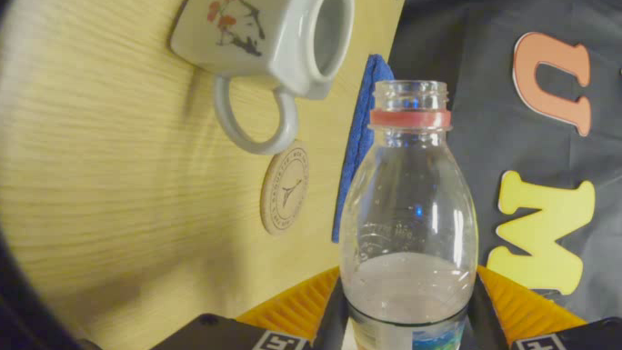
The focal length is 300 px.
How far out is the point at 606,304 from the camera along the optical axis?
1.561ft

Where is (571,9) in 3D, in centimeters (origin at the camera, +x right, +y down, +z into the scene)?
(89.3, -69.1, 58.1)

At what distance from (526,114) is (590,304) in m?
0.711

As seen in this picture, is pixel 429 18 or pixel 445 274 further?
pixel 429 18

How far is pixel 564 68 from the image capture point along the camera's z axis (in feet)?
1.924

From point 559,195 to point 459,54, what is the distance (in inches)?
20.78

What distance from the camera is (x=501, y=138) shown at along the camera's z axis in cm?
61.6

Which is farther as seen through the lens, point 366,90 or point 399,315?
point 366,90

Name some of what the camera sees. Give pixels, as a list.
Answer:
- wooden table [102, 170]
- coaster [284, 199]
- water bottle [409, 234]

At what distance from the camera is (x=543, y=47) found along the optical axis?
0.603 m

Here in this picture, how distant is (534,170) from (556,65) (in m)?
0.403

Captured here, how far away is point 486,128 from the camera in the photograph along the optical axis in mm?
626

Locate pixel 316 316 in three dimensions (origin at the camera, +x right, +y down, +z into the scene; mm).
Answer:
(-3, 61, 101)

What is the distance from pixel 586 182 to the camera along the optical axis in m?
0.544

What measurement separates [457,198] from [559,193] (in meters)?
0.741

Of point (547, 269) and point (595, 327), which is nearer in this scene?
point (595, 327)

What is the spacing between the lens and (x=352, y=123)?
1.522 feet

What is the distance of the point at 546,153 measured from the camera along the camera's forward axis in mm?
585
